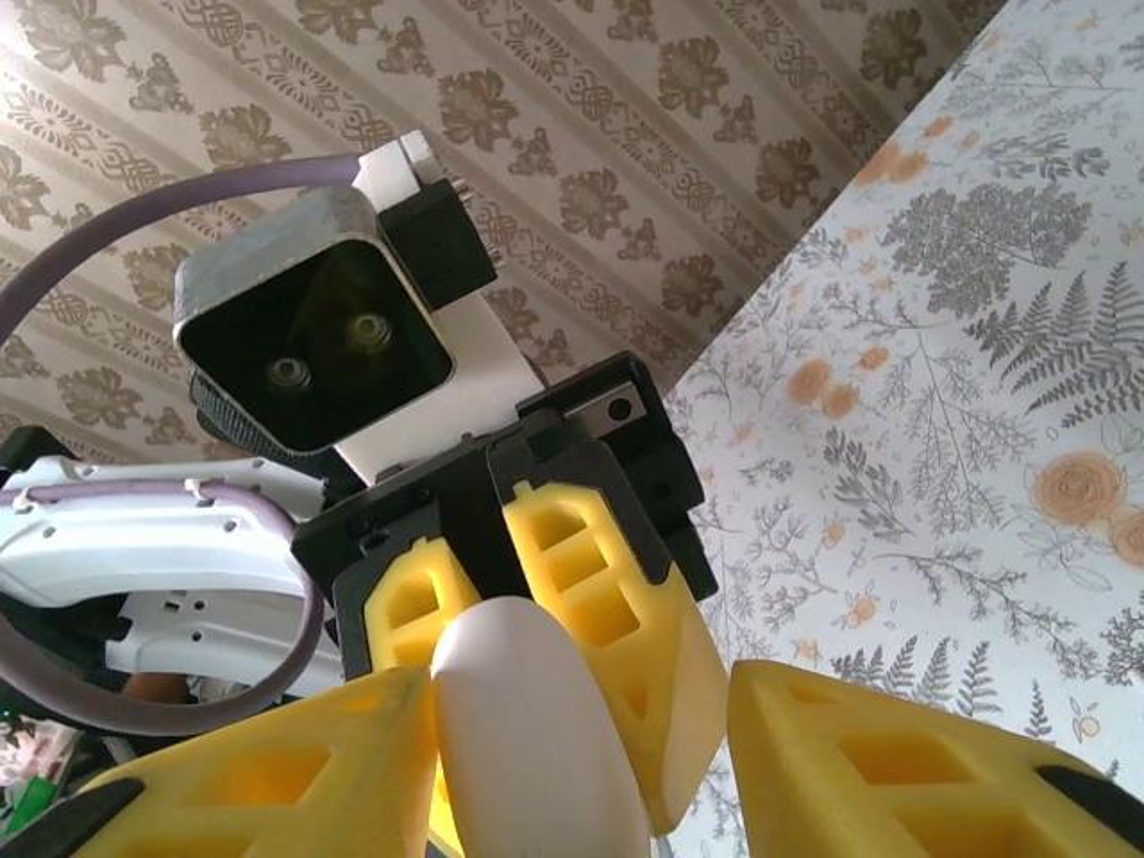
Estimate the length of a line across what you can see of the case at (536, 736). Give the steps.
True span ≈ 2.1 cm
Edge pixels: (442, 760), (611, 718)
Span in pixels = √((611 − 442)² + (760 − 718)²) = 174 px
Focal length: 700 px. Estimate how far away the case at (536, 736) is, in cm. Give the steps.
Distance = focal length × true span / span in pixels = 700 × 2.1 / 174 = 8.4 cm
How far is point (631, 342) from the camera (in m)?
0.746
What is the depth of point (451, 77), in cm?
58.7
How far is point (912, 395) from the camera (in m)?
0.463
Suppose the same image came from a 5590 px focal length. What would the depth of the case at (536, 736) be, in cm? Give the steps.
Distance = focal length × true span / span in pixels = 5590 × 2.1 / 174 = 67.5 cm
